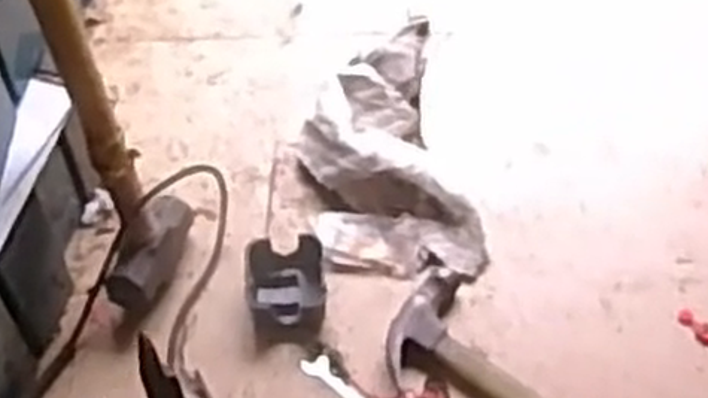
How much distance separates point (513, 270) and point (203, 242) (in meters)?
0.30

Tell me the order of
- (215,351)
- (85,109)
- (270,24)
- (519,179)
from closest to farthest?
(85,109) < (215,351) < (519,179) < (270,24)

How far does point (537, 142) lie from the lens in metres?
1.16

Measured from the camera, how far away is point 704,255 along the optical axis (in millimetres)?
1081

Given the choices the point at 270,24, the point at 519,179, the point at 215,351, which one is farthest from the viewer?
the point at 270,24

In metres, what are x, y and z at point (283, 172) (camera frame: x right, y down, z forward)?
(-0.072, -0.028, 1.160)

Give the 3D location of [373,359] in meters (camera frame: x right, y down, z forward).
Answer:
(0.017, 0.145, 1.010)

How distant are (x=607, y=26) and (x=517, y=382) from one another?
0.47m

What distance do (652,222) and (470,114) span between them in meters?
0.22

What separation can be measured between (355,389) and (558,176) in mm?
311

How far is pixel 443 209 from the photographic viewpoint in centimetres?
108.6

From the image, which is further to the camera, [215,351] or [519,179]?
[519,179]

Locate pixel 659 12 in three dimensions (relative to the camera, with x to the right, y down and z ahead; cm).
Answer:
(34.8, -21.2, 128.4)

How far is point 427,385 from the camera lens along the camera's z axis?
1007 mm

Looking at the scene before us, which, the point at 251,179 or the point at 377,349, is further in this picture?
the point at 251,179

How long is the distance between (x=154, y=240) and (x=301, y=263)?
0.14m

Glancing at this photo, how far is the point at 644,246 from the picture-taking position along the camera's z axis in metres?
1.09

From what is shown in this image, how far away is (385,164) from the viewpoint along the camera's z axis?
1.09 meters

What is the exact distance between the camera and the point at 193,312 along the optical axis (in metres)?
1.05

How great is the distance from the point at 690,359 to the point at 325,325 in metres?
0.33

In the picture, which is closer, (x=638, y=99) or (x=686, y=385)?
(x=686, y=385)

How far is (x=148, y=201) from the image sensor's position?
1.05m

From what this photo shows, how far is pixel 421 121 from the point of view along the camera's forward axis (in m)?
1.17
